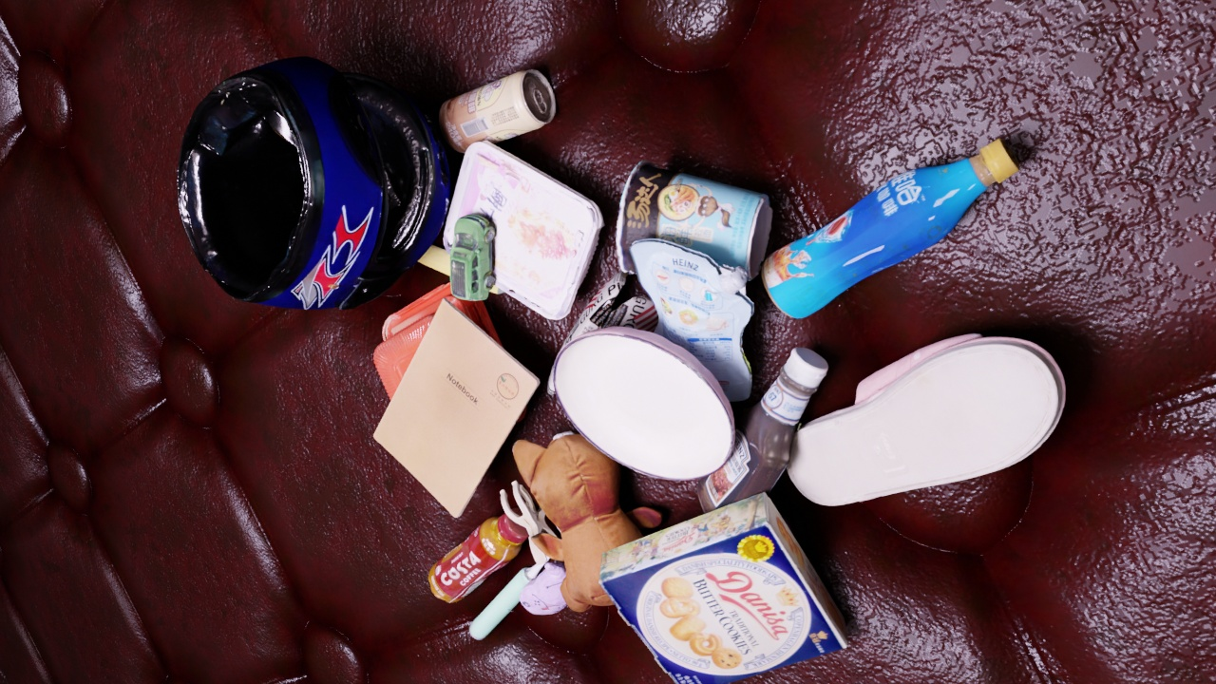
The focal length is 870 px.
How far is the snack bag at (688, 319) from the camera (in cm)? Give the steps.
Edge pixels: (678, 244), (734, 402)
Physical size ≈ 15.4 cm
Size in the image = √((734 - 678)² + (402 - 244)²) = 168 px
Depth = focal length × physical size / size in the image = 870 × 15.4 / 168 = 79.8 cm
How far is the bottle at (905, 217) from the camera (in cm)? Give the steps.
Edge pixels: (768, 293), (1010, 155)
Physical size ≈ 23.2 cm
Size in the image = √((1010 - 768)² + (293 - 155)²) = 279 px
Depth = focal length × physical size / size in the image = 870 × 23.2 / 279 = 72.3 cm
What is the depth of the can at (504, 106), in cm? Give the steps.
Edge pixels: (442, 129), (553, 91)
Physical size ≈ 12.1 cm
Size in the image = √((553 - 442)² + (129 - 91)²) = 117 px
Depth = focal length × physical size / size in the image = 870 × 12.1 / 117 = 90.0 cm
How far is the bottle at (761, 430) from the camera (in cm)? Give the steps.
Edge pixels: (817, 352), (706, 511)
Physical size ≈ 18.4 cm
Size in the image = √((817 - 706)² + (511 - 352)²) = 194 px
Depth = focal length × physical size / size in the image = 870 × 18.4 / 194 = 82.5 cm
